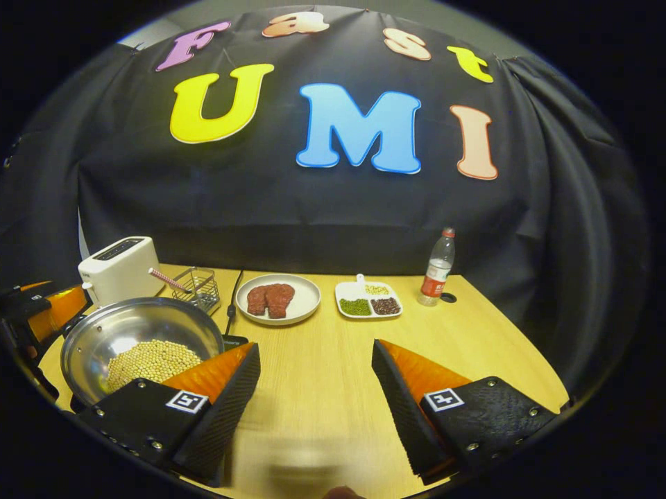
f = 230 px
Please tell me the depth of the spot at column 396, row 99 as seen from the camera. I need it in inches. 19.1in
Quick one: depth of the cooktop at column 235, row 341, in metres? 0.312m
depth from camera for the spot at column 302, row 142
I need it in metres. 0.527m
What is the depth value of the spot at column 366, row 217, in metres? 0.616m
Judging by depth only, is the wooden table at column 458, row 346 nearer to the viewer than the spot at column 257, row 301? Yes
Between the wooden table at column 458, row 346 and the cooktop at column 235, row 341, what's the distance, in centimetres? 44.4cm
